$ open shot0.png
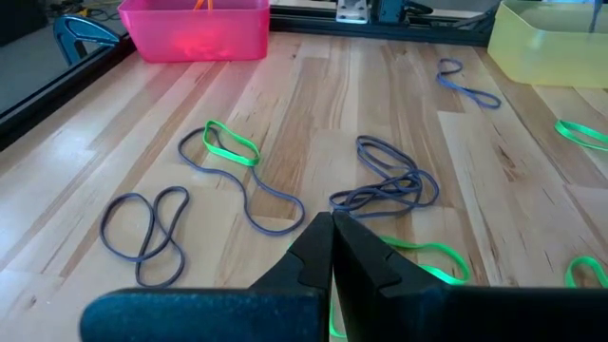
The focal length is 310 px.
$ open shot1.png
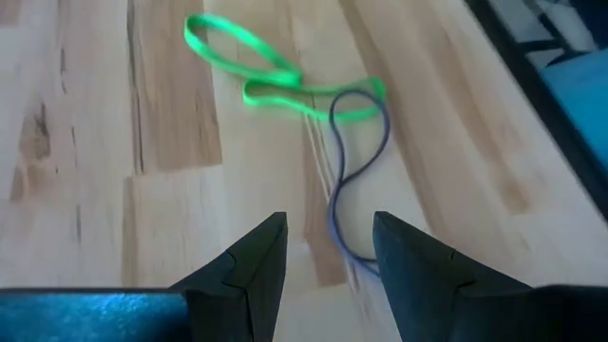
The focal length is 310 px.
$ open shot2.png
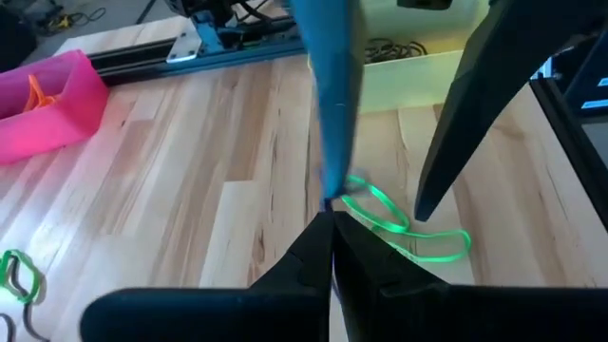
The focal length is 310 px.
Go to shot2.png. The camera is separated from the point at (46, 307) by 28.6 centimeters.
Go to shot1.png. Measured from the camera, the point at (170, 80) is 16.2 centimeters away.
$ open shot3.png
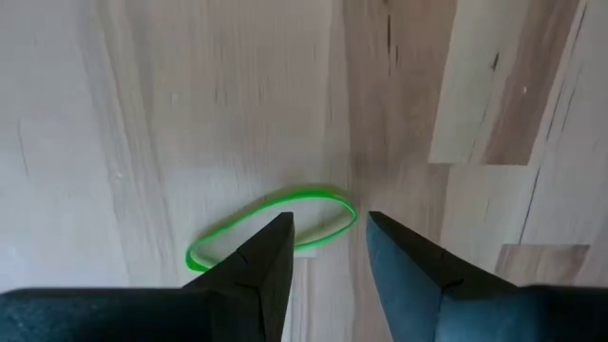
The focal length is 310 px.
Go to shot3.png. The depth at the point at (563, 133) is 12.6 centimeters.
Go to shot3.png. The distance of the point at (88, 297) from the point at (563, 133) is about 16.4 centimeters.
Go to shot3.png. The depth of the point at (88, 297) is 3.4 centimeters.
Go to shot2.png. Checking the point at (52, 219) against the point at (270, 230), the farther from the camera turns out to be the point at (52, 219).
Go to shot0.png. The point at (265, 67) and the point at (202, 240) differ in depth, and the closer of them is the point at (202, 240).
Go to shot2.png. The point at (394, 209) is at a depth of 26.1 centimeters.
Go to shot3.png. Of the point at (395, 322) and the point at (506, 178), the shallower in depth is the point at (395, 322).
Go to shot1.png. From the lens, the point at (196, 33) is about 17.6 centimeters away.
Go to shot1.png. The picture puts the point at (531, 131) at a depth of 17.5 centimeters.
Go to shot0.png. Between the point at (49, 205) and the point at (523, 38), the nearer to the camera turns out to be the point at (49, 205).
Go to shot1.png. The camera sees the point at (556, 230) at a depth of 14.9 centimeters.
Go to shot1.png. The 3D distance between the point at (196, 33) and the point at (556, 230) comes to 21.7 centimeters.
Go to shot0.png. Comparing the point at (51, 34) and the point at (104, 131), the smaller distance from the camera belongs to the point at (104, 131).
